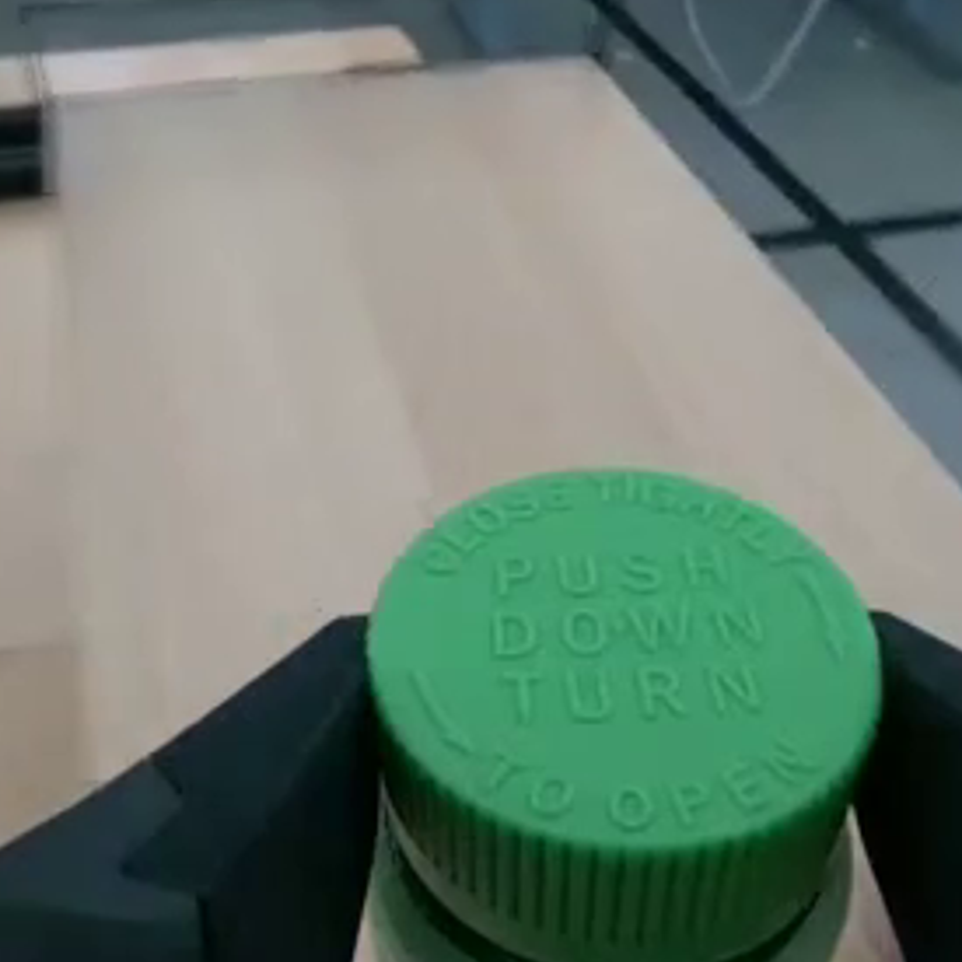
Question: The green cap width? Report lengths in mm.
Answer: roughly 41 mm

Question: How far is the green cap from me, looking through this camera? Report lengths in mm.
Answer: roughly 97 mm

